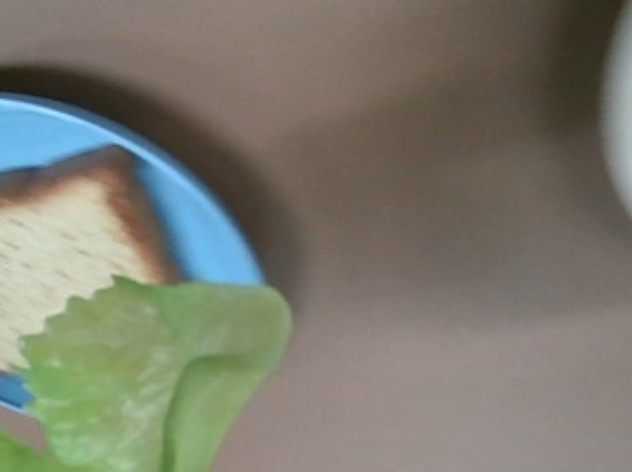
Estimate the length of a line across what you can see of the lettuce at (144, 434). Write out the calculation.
True span ≈ 3.7 cm
Edges: (23, 379), (210, 465)
Apparent span = √((210 − 23)² + (465 − 379)²) = 206 px
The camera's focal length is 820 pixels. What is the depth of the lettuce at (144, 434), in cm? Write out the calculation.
Depth = focal length × true span / apparent span = 820 × 3.7 / 206 = 14.7 cm
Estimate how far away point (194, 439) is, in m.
0.141
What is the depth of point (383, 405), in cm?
41.0
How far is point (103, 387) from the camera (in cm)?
14.2
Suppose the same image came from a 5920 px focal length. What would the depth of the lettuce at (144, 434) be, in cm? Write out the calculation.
Depth = focal length × true span / apparent span = 5920 × 3.7 / 206 = 106.3 cm
